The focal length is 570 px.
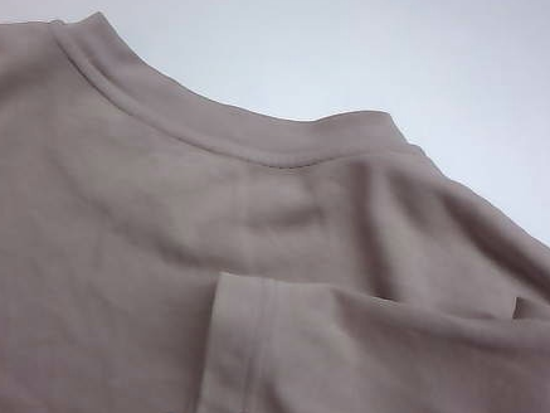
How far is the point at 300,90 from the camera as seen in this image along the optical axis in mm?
294

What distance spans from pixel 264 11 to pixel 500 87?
0.423ft

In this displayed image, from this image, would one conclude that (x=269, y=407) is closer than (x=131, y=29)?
Yes

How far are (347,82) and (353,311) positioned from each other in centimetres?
11.7

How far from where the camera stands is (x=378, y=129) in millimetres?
267

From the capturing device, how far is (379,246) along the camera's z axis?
0.830 feet

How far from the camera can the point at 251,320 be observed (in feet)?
0.772

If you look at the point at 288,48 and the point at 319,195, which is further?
the point at 288,48

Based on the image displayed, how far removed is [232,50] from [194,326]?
0.481ft

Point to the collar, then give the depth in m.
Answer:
[225, 129], 0.288 m

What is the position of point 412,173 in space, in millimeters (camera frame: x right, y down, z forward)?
(60, -15, 252)

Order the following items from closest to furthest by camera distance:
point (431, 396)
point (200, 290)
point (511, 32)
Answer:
point (431, 396), point (200, 290), point (511, 32)

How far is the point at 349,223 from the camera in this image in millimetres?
262

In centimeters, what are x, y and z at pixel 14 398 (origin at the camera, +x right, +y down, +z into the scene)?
(-11.5, 8.5, 25.2)

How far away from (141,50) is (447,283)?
0.651ft

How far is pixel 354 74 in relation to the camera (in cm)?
29.5

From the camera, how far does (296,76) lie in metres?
0.297

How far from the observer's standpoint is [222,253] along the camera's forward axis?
0.266 metres
